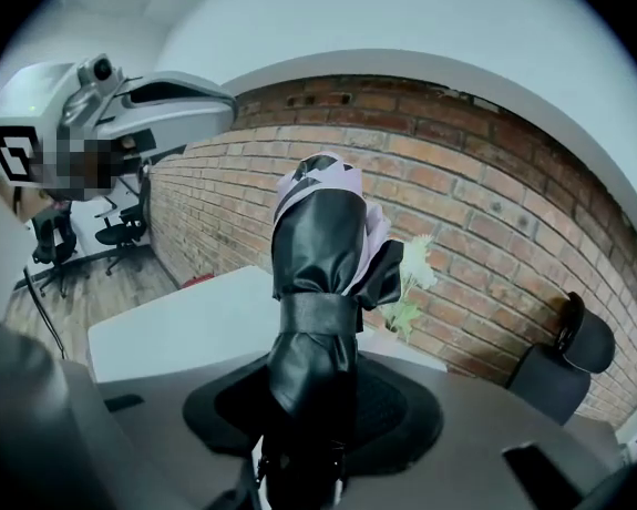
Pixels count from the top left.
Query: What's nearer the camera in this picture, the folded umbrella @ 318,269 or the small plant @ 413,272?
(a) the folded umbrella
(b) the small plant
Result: (a)
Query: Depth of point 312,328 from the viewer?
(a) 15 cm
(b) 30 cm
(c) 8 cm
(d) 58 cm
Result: (c)
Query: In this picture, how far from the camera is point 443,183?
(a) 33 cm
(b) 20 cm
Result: (a)
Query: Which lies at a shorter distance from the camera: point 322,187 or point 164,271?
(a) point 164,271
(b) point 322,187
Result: (b)
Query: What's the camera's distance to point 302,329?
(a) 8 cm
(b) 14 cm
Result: (a)
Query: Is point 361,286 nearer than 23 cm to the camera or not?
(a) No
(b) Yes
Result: (b)
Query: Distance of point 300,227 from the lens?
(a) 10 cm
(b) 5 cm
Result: (a)
